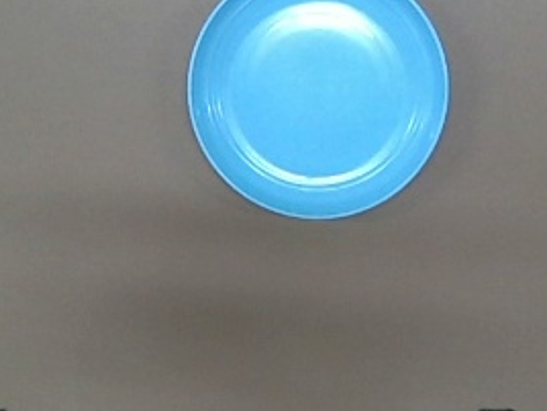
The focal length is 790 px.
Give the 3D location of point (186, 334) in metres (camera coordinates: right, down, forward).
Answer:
(-0.071, 0.104, 0.666)

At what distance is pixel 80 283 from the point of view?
0.66m

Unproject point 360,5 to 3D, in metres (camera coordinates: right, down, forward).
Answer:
(0.066, -0.152, 0.589)

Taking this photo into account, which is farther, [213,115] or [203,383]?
[203,383]

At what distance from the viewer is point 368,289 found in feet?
2.14

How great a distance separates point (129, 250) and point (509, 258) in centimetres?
30.7

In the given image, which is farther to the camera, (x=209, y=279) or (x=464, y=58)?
(x=209, y=279)

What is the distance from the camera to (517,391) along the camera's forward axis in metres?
0.67

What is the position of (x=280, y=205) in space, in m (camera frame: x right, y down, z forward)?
(0.006, -0.001, 0.616)

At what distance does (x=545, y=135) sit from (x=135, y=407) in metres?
0.40

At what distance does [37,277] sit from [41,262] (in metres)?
0.01

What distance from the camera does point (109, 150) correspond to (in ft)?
2.08

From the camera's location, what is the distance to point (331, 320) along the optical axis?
65.9cm

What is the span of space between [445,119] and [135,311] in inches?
11.65

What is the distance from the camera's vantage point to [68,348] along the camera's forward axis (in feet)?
2.21

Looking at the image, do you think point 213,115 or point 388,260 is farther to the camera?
point 388,260

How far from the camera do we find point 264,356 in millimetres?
668

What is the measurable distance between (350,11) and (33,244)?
315 millimetres

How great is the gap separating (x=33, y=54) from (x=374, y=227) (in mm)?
303

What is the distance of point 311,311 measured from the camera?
658mm

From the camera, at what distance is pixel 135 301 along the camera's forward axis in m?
0.66
